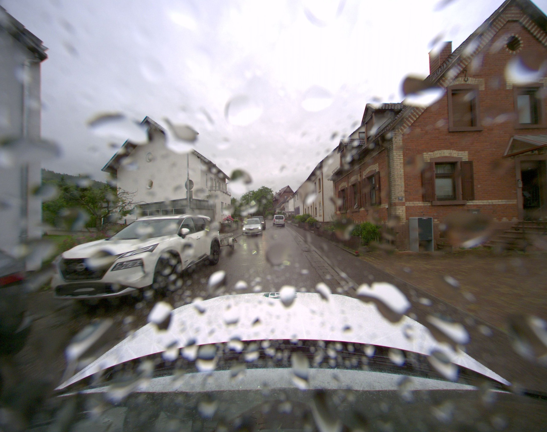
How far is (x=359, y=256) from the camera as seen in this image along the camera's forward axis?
712 centimetres

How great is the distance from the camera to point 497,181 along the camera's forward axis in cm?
817

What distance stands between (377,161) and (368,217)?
2.88 metres

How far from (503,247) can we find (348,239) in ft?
17.3

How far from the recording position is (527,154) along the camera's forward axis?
8.19m

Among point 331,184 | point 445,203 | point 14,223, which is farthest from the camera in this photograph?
point 331,184

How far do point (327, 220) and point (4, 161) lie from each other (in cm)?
1984

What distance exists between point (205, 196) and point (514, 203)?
22.1 meters

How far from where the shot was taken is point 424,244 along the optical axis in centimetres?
800

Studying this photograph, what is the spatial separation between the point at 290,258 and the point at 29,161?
24.0 feet

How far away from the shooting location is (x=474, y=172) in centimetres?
817

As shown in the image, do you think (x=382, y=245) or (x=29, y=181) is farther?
(x=382, y=245)

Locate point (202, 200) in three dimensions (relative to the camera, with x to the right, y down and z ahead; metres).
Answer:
(-7.00, -1.30, 19.08)

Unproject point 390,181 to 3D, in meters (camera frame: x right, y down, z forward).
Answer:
(4.63, -1.34, 8.38)

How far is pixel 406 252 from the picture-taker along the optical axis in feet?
25.3

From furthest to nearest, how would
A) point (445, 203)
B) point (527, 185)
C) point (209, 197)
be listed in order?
1. point (209, 197)
2. point (527, 185)
3. point (445, 203)

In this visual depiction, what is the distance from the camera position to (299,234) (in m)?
17.0

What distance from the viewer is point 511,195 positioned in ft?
26.8

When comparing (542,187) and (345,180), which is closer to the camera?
(542,187)

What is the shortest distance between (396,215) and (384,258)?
2264 millimetres

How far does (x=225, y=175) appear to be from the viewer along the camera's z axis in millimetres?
27215

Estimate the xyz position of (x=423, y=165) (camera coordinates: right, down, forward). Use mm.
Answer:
(5813, -1924, 8124)

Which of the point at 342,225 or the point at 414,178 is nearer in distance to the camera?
the point at 414,178
